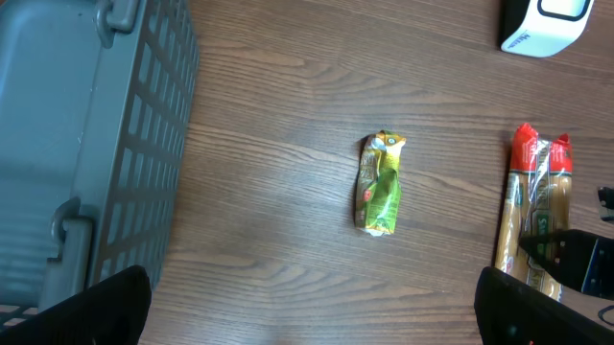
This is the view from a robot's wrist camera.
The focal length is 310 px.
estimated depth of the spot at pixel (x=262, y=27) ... 43.7 cm.
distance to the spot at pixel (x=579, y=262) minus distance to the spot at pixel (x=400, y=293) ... -9.0 cm.
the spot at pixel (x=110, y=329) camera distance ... 8.2 cm.
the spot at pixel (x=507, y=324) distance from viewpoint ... 7.7 cm.
